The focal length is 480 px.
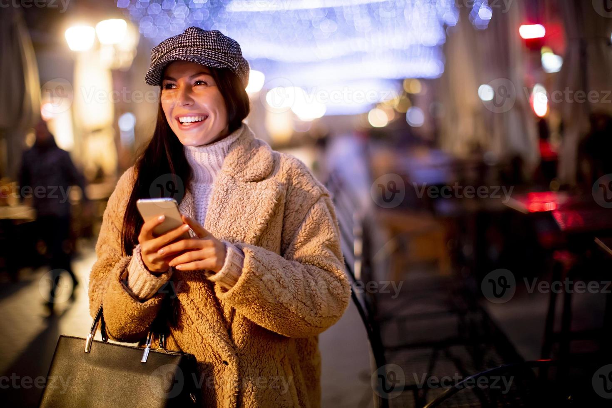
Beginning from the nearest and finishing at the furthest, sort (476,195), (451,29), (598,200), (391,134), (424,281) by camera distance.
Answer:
(598,200), (424,281), (476,195), (451,29), (391,134)

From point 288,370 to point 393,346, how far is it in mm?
1355

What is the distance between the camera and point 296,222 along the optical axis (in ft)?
5.52

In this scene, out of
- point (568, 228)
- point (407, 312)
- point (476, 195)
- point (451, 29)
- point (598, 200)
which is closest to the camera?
point (568, 228)

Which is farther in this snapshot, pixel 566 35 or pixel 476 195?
pixel 476 195

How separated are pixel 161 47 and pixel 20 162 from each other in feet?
17.0

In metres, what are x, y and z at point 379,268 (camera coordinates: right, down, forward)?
(0.98, 0.86, 6.43)

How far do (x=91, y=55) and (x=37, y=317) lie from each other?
7.65m

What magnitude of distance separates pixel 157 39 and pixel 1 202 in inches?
154

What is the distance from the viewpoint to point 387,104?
125ft

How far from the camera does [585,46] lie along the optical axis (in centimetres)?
482

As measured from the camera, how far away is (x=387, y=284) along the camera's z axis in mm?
4949

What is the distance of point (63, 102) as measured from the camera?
1212cm

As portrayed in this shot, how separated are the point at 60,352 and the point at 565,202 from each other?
298 centimetres

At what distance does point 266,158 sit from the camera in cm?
173

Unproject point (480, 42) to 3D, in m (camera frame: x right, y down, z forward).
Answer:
(3.40, -3.16, 9.44)

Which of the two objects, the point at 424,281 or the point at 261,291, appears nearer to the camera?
the point at 261,291

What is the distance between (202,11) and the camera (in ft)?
34.3

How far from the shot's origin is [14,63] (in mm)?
5438

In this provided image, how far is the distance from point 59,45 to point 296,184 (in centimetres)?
1134

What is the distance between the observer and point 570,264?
287 centimetres

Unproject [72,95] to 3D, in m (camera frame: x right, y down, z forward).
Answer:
(-5.53, -2.58, 11.46)

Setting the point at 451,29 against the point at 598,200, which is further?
the point at 451,29
